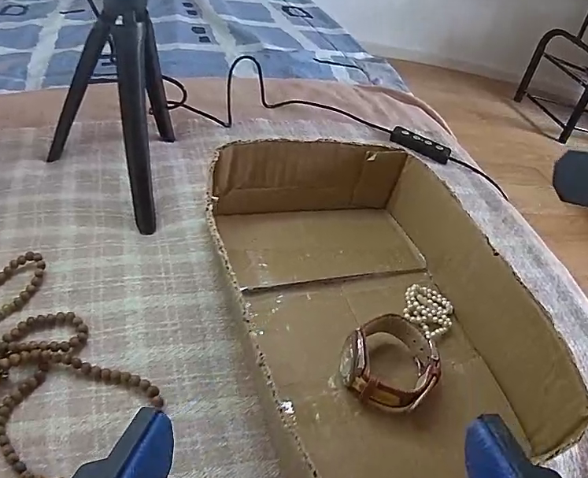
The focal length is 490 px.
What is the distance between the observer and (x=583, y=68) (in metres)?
1.744

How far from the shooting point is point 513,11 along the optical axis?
1785 mm

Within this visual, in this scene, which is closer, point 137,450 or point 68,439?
point 137,450

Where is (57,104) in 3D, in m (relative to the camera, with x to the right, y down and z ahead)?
(-0.256, -0.151, 0.469)

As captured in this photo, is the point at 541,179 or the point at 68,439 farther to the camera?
the point at 541,179

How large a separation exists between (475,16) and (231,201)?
1.855 metres

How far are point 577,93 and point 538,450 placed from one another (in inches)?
92.96

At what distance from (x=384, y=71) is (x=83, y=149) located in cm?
52.0

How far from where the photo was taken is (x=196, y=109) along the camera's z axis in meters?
0.483

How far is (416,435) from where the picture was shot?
0.254 m

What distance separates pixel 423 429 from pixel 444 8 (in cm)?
187.6

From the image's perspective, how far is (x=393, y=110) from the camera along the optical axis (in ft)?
1.981

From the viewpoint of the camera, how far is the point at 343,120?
0.543 metres

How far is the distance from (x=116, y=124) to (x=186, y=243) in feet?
0.618

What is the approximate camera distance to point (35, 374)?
24.1cm

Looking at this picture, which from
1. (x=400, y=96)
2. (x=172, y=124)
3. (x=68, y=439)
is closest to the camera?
(x=68, y=439)

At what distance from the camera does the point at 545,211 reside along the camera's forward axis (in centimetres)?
119.4

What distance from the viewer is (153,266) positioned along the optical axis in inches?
12.83

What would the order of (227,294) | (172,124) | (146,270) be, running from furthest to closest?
(172,124), (146,270), (227,294)

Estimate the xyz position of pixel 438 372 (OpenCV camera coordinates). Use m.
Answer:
(0.084, 0.077, 0.267)

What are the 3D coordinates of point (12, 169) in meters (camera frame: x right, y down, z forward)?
(-0.249, -0.067, 0.377)

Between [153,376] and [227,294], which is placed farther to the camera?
[227,294]

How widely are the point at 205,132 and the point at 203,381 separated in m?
0.281
